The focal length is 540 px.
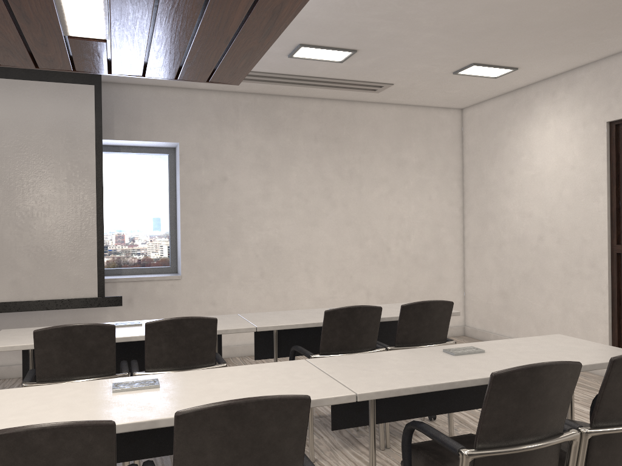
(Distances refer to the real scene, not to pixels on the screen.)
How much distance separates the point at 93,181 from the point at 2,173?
2.39 feet

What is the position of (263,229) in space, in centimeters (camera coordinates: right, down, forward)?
(-54, -5, 607)

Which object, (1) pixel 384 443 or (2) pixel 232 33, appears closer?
(2) pixel 232 33

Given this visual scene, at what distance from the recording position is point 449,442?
6.08ft

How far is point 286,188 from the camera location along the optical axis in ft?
20.2

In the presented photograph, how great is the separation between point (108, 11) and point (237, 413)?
215cm

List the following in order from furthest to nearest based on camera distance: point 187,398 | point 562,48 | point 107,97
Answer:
1. point 107,97
2. point 562,48
3. point 187,398

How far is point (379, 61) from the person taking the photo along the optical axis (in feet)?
16.2

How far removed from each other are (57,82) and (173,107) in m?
1.24

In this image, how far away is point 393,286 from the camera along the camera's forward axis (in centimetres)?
663

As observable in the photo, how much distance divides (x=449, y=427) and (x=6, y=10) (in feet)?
11.4

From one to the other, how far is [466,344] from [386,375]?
0.74 m

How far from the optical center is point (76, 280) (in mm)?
4822

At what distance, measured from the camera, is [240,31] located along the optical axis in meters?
2.92

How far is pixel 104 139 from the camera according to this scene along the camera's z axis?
5496 mm

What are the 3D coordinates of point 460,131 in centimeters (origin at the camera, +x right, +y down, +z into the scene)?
(193, -132, 696)

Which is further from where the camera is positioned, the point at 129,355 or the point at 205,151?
the point at 205,151

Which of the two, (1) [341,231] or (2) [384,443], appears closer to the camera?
(2) [384,443]

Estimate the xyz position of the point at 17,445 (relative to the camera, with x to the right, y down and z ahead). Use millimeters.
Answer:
(-680, 493, 1248)

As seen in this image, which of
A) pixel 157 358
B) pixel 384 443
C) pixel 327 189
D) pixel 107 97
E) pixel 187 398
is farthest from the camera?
pixel 327 189

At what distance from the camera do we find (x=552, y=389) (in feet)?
5.97

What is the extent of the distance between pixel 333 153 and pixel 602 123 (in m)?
2.79

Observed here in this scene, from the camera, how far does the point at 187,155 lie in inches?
228
